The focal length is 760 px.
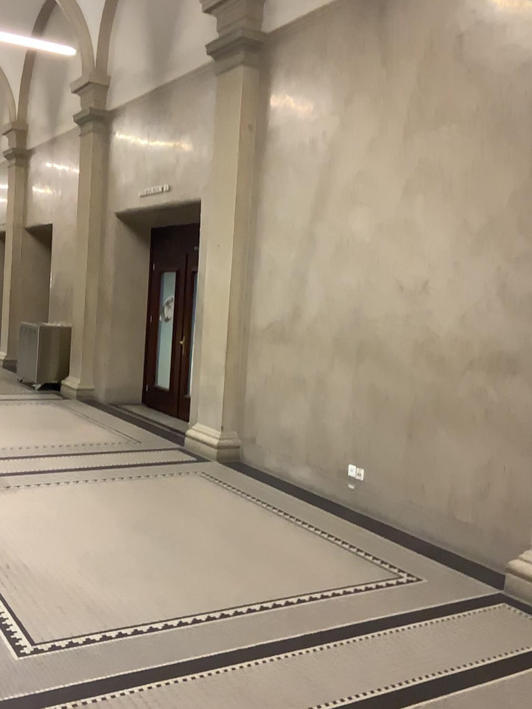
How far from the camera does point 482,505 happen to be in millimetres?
5018

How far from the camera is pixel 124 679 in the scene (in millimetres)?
3172

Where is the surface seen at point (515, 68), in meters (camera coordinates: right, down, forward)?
(1.56, -1.79, 4.69)

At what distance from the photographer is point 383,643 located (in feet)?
12.2

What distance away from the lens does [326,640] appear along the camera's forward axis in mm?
3699

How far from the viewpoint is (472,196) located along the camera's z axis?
195 inches

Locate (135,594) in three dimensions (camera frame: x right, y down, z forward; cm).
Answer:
(-69, 127, 405)

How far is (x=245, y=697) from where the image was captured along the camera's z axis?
311cm

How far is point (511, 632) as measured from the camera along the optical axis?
396 centimetres

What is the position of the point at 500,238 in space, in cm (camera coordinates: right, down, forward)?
(150, -74, 481)

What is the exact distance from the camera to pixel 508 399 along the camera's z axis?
4.83m

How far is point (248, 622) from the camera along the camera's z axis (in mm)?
3839
